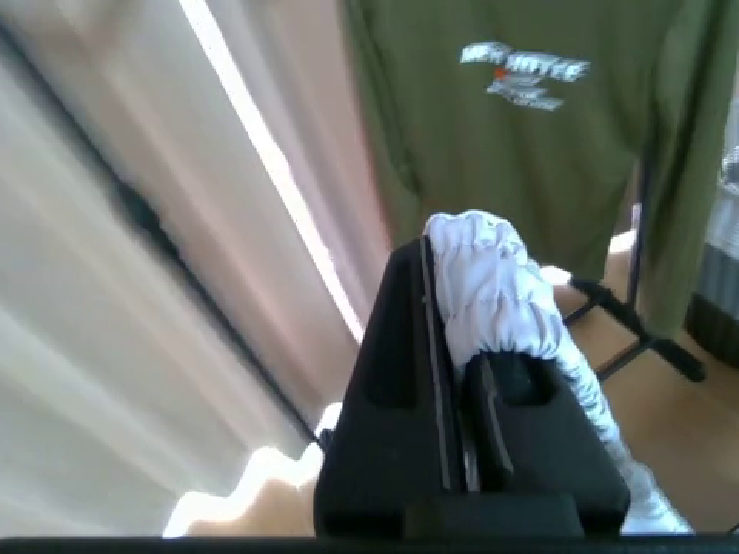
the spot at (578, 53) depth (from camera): 51 cm.
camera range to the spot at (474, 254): 10 cm.
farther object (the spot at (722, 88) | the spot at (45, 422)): The spot at (45, 422).
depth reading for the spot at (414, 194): 79 cm.
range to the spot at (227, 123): 65 cm.
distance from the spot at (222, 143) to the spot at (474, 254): 63 cm.
